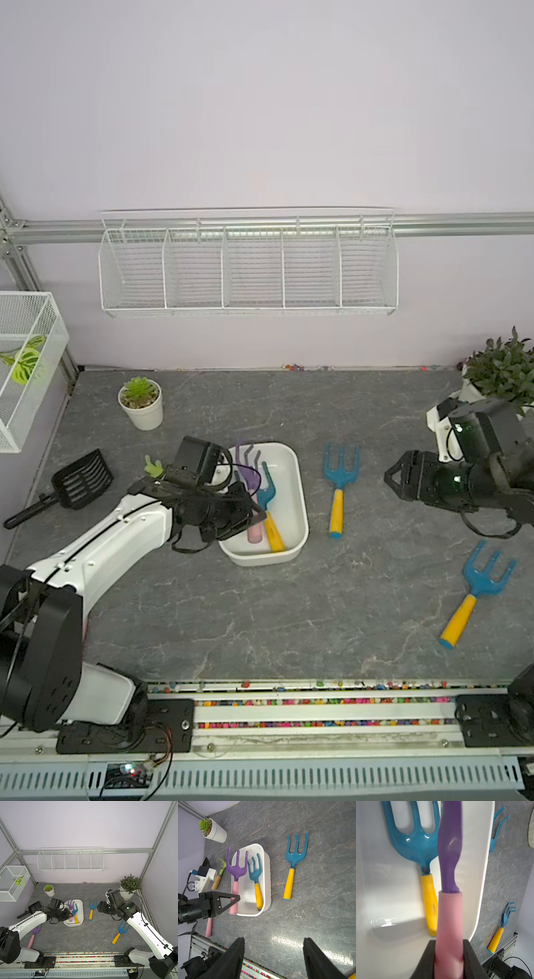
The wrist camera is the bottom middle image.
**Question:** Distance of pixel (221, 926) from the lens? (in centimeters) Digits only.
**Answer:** 53.0

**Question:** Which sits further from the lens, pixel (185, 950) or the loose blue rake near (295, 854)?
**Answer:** pixel (185, 950)

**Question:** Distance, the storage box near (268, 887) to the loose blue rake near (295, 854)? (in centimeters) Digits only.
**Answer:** 14.2

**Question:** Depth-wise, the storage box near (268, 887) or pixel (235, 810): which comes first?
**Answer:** storage box near (268, 887)

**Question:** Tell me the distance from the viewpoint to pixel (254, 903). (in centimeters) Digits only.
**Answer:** 42.5

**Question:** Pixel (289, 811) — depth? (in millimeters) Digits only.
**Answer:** 373

